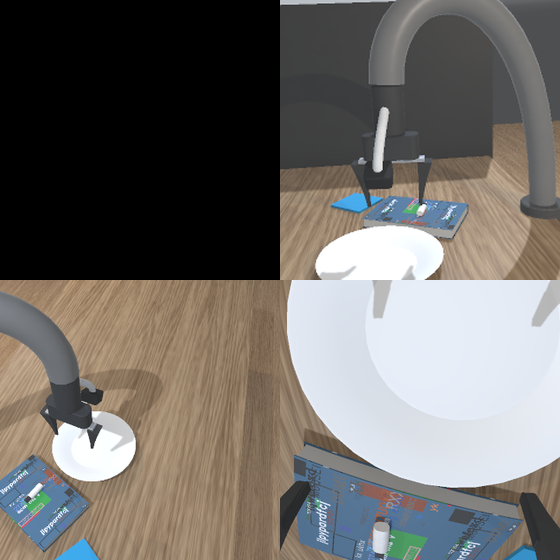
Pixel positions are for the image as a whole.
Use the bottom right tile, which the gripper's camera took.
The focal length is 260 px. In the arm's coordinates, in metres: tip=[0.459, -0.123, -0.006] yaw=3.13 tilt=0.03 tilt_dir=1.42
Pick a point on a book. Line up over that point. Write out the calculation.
Book: pixel (397, 504)
Spot straight below the gripper: (425, 403)
Gap right in the image ≈ -0.021 m
Gap up in the image ≈ -0.075 m
Image right, in the arm's axes = (cos(yaw), sin(yaw)) = (cos(3.13), sin(3.13)) = (-1.000, 0.012)
Image up, in the arm's axes = (-sin(yaw), cos(yaw)) = (-0.012, -1.000)
Move = gap right × image right + gap up × image up = -0.021 × (-1.000, 0.012) + (-0.075) × (-0.012, -1.000) = (0.022, 0.075) m
Target = tip + move = (0.459, -0.123) + (0.022, 0.075) = (0.481, -0.048) m
Length of the move = √(0.022² + 0.075²) = 0.078 m
Lined up already (within 0.02 m)? 0.078 ≥ 0.02, so no
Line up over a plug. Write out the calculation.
Plug: pixel (380, 539)
Spot straight below the gripper: (425, 403)
Gap right in the image ≈ -0.036 m
Gap up in the image ≈ -0.108 m
Image right, in the arm's axes = (cos(yaw), sin(yaw)) = (cos(3.13), sin(3.13)) = (-1.000, 0.012)
Image up, in the arm's axes = (-sin(yaw), cos(yaw)) = (-0.012, -1.000)
Move = gap right × image right + gap up × image up = -0.036 × (-1.000, 0.012) + (-0.108) × (-0.012, -1.000) = (0.037, 0.108) m
Target = tip + move = (0.459, -0.123) + (0.037, 0.108) = (0.496, -0.015) m
Length of the move = √(0.037² + 0.108²) = 0.114 m
Lined up already (within 0.02 m)? 0.114 ≥ 0.02, so no
